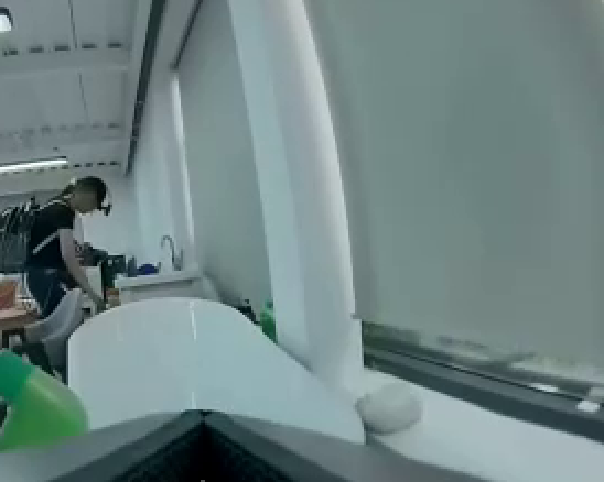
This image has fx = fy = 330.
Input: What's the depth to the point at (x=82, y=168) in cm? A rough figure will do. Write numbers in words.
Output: three hundred eighty-eight centimetres
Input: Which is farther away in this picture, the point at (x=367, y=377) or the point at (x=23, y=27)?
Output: the point at (x=23, y=27)
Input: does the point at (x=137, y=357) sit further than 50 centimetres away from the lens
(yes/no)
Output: yes
